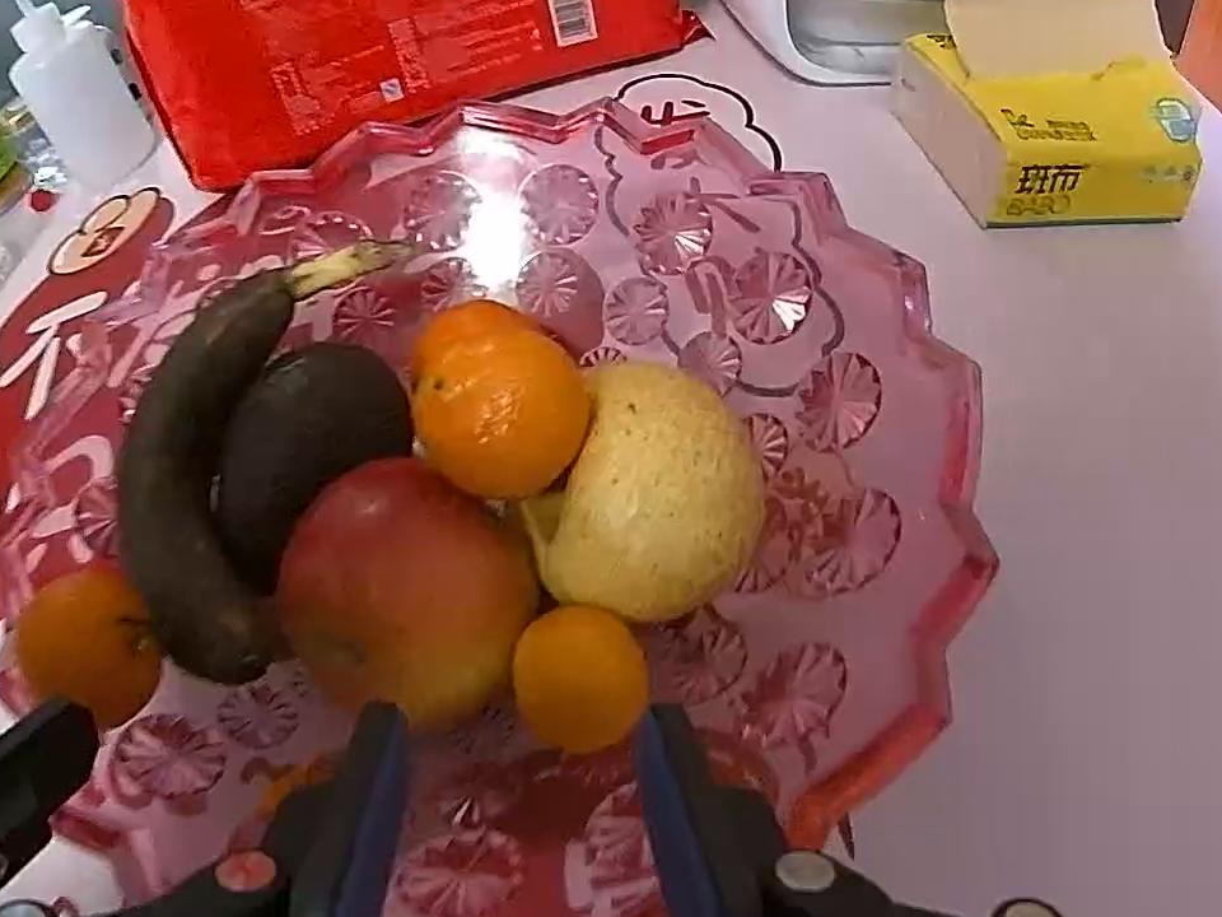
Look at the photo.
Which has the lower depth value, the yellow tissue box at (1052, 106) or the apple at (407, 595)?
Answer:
the apple
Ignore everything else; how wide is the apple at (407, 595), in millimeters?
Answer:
approximately 63 mm
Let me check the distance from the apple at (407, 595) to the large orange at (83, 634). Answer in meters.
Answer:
approximately 0.077 m
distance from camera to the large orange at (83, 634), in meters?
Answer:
approximately 0.156 m
